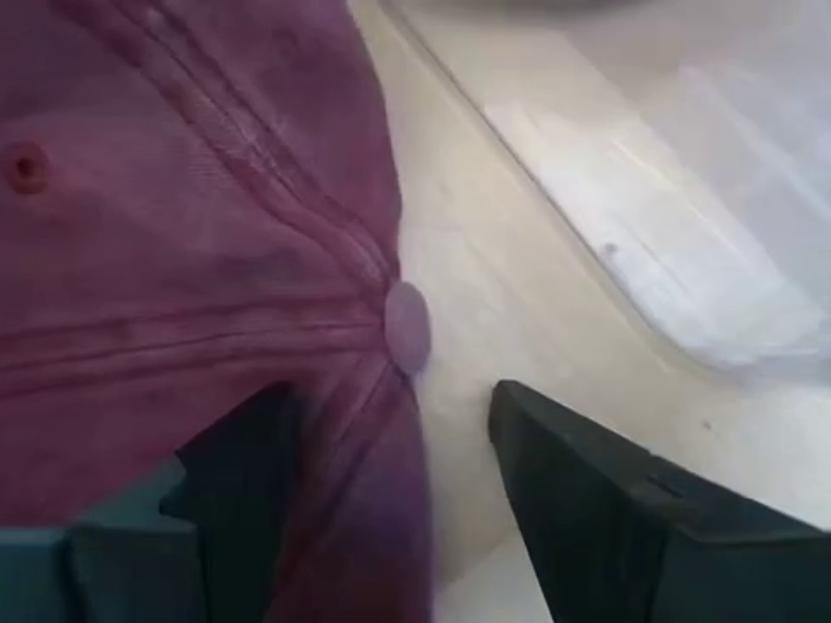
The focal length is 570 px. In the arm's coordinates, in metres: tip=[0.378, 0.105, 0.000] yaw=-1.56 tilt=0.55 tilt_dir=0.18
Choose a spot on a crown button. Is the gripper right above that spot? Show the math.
Crown button: pixel (407, 326)
Spot straight below the gripper: (408, 408)
Offset right in the picture ≈ 0.000 m
Offset up in the picture ≈ 0.017 m
Picture right, in the arm's axes = (cos(yaw), sin(yaw)) = (cos(-1.56), sin(-1.56)) = (0.011, -1.000)
Picture up, in the arm's axes = (-sin(yaw), cos(yaw)) = (1.000, 0.011)
Move = offset right · picture right + offset up · picture up = 0.000 · (0.011, -1.000) + 0.017 · (1.000, 0.011) = (0.017, 0.000) m
Goal = tip + move = (0.378, 0.105) + (0.017, 0.000) = (0.395, 0.105) m
Length of the move = √(0.017² + 0.000²) = 0.017 m
Lined up (within 0.02 m)? 0.017 < 0.02, so yes
